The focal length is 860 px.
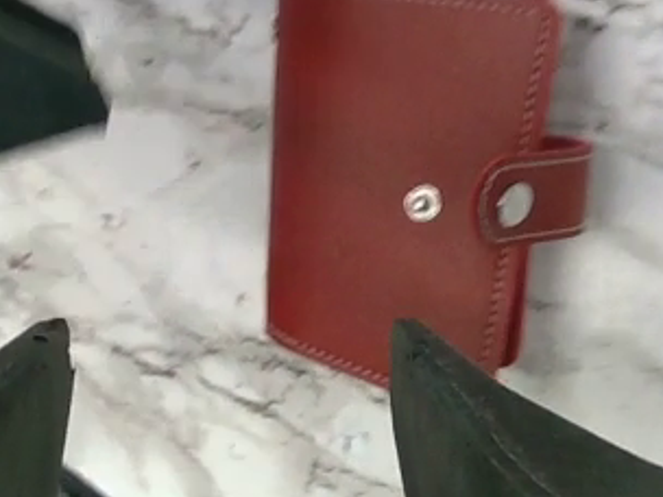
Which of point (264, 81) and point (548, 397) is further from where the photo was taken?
point (264, 81)

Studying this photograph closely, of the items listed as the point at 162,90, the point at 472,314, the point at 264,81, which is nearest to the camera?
the point at 472,314

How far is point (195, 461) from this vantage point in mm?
310

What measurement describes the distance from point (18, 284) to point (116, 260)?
0.058 metres

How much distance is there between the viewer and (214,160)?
27.3 cm

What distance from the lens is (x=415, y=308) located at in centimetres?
22.4

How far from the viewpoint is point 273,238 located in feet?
0.809

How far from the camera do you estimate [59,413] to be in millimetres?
124

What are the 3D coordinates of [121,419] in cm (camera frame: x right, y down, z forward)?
(-8.1, 6.6, 32.4)

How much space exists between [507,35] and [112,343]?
19.1 centimetres

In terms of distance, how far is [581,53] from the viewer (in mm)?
211

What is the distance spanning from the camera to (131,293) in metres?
0.306

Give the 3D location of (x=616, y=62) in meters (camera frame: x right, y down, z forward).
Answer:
(0.067, -0.044, 0.207)

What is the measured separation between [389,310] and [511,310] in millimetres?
32

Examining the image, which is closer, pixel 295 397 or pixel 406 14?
pixel 406 14

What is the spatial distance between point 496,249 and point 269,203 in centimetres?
8.4

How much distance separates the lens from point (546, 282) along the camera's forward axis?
0.751 feet

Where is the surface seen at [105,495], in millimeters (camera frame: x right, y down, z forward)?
(-92, 100, 342)

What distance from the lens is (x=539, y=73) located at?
0.194m

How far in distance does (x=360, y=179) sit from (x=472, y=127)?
1.34 inches

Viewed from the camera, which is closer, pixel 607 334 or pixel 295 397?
pixel 607 334

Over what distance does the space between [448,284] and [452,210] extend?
0.75 inches

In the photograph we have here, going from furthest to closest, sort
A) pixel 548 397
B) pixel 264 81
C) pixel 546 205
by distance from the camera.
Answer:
pixel 264 81
pixel 548 397
pixel 546 205
